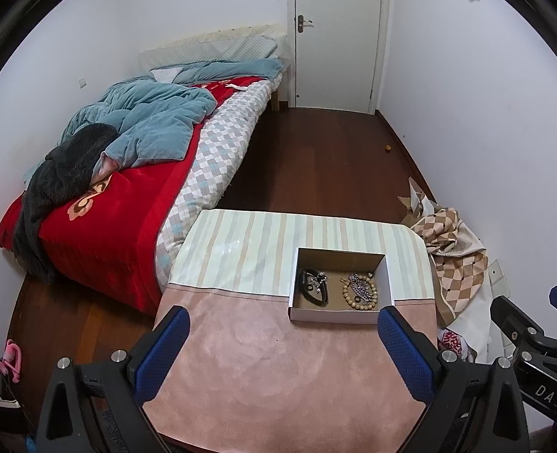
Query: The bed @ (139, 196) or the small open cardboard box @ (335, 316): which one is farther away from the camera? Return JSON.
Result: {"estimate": "bed"}
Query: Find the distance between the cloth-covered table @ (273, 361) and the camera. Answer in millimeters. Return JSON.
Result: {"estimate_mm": 351}
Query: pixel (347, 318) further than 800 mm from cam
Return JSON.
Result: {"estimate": false}
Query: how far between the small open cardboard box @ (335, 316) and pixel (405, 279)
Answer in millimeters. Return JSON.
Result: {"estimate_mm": 206}
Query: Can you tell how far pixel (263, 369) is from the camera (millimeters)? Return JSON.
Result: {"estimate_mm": 341}
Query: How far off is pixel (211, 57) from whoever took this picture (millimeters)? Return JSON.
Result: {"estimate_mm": 1681}
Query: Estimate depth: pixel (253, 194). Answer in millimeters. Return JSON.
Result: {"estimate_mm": 1295}
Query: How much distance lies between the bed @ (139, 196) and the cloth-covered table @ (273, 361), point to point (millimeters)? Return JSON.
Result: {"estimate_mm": 545}
